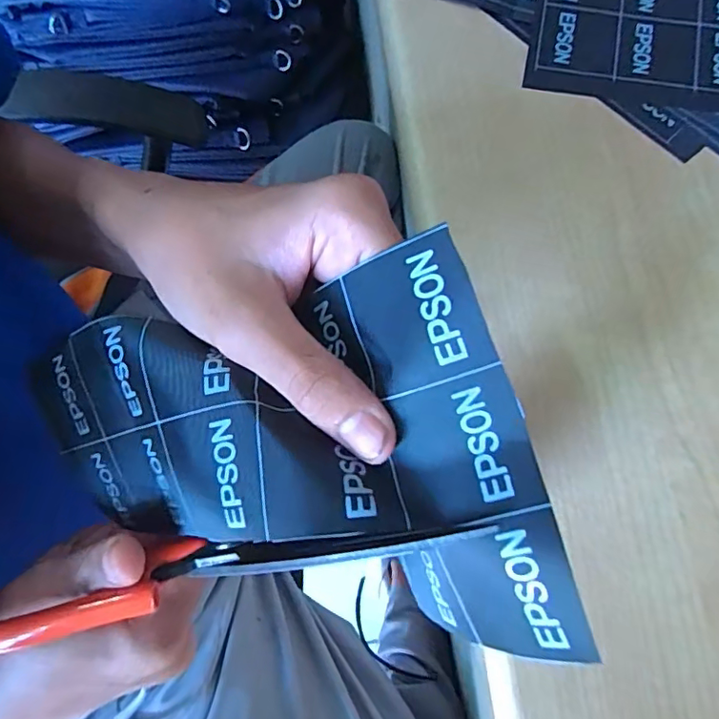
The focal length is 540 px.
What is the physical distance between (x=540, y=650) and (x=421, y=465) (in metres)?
0.057

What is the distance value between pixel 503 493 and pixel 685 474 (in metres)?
0.130

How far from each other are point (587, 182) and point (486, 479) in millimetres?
183

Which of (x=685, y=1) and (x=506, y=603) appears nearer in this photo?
(x=506, y=603)

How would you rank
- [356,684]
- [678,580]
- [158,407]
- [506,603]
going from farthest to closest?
[356,684]
[678,580]
[158,407]
[506,603]

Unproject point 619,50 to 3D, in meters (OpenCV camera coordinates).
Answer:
(0.136, -0.162, 0.281)

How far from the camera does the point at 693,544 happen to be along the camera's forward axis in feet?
0.726

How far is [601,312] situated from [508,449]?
0.128 m

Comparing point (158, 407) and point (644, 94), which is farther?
point (644, 94)

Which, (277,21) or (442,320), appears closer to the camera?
(442,320)

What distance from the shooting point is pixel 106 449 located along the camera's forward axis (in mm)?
204

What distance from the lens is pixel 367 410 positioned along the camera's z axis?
153 mm

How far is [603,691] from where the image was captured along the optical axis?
8.23 inches

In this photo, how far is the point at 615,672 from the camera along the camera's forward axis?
211 millimetres

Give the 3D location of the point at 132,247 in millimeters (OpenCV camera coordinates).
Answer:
(-76, -37, 179)

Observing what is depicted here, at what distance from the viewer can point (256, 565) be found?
17.2cm

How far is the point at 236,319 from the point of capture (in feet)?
0.514

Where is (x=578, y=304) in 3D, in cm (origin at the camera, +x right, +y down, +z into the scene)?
(10.1, -2.5, 24.7)

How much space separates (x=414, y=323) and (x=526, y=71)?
8.06 inches

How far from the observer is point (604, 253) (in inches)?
9.98

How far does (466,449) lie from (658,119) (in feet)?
0.740

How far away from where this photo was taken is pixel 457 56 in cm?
28.3

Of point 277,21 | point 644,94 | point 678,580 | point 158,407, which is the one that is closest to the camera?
point 158,407
